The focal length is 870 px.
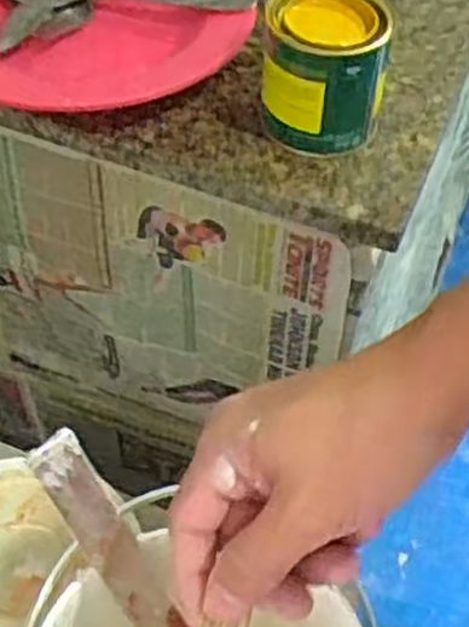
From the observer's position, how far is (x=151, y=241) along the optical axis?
2.035 feet

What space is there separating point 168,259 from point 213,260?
0.138ft

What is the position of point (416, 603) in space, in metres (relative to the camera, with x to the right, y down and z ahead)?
(0.262, 0.414, 1.283)

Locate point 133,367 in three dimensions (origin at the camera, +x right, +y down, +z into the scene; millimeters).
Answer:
(-86, 45, 757)

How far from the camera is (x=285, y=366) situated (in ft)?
2.137

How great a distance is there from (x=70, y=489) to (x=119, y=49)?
297 mm

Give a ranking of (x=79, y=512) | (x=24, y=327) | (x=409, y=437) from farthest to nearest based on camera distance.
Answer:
(x=24, y=327) → (x=79, y=512) → (x=409, y=437)

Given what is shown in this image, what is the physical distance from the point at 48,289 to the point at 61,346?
8.5cm

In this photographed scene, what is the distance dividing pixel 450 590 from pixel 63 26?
40.56 inches

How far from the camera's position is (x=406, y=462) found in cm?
34.5

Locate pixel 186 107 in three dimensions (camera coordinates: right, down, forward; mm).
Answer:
(-30, -128, 537)

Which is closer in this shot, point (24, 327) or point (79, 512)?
point (79, 512)

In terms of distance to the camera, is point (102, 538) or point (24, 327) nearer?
point (102, 538)

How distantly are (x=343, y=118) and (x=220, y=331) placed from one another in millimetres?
224

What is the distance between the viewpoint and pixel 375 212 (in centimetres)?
49.0

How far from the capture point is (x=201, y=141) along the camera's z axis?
52.0 cm

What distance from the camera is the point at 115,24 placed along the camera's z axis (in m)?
0.573

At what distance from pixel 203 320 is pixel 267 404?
307 millimetres

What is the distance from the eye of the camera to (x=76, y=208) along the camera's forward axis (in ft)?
2.029

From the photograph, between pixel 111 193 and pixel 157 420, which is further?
pixel 157 420

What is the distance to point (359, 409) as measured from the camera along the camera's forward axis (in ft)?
1.133

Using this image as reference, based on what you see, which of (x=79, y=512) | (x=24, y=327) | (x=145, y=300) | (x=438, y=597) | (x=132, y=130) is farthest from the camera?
(x=438, y=597)

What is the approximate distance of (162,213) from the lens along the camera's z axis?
58.9 cm
